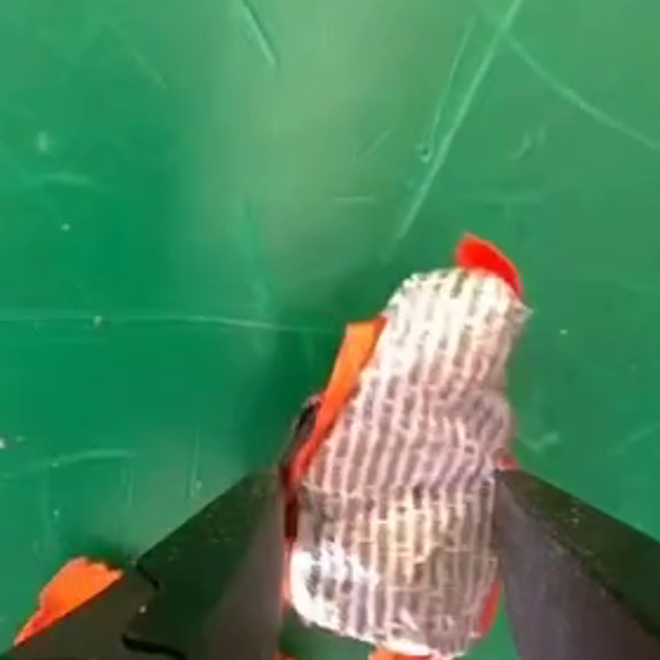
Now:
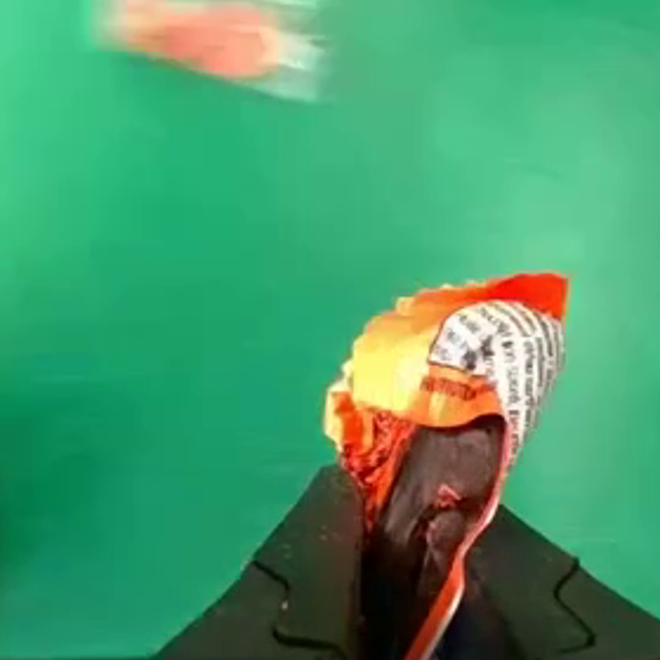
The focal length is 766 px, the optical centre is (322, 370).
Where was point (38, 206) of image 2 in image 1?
out of view
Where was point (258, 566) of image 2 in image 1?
on the gripper
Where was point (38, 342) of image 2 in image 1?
out of view
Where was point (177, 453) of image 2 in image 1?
out of view
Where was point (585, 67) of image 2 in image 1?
out of view
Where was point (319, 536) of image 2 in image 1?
on the gripper
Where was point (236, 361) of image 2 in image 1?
out of view
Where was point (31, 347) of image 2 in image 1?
out of view
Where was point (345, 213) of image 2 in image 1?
out of view
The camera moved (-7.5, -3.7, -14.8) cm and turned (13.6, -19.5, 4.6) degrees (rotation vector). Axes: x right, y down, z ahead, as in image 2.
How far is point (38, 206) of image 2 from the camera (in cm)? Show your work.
Match in image 1: out of view, so can't triangulate
Depth ~ 26.8 cm
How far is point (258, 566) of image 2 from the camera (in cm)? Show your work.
Match in image 1: it moves with the camera, so can't triangulate
Depth ~ 7.6 cm
